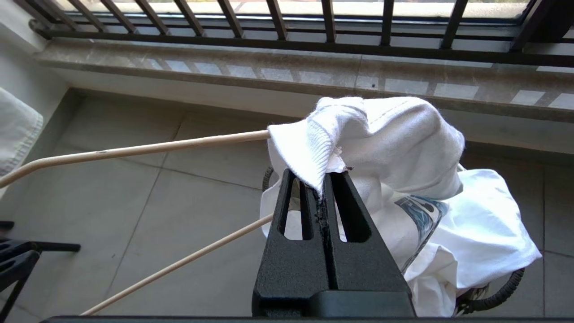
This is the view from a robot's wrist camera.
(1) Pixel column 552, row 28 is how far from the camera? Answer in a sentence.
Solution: The z-distance from the camera to pixel column 552, row 28 is 54.9 cm.
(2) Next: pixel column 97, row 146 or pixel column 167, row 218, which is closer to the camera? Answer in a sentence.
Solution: Of the two, pixel column 97, row 146 and pixel column 167, row 218, the one nearest the camera is pixel column 167, row 218.
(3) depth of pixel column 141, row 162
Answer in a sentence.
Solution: Along the camera's viewing axis, pixel column 141, row 162 is 114.3 cm out.
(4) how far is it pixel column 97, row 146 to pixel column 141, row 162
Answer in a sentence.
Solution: The direct distance between pixel column 97, row 146 and pixel column 141, row 162 works out to 24.8 cm.
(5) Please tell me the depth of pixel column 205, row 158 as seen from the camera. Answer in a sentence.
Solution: The depth at pixel column 205, row 158 is 107.7 cm.
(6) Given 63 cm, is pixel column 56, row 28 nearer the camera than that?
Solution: No
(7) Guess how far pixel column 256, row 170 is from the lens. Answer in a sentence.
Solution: Looking through the camera, pixel column 256, row 170 is about 100.8 cm away.
